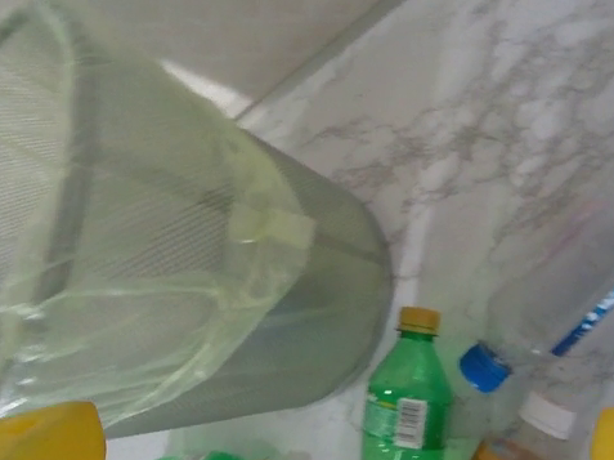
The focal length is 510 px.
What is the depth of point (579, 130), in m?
0.365
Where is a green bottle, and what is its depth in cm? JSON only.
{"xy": [403, 427], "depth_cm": 33.5}
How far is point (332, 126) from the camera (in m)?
0.515
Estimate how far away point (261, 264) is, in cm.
28.0
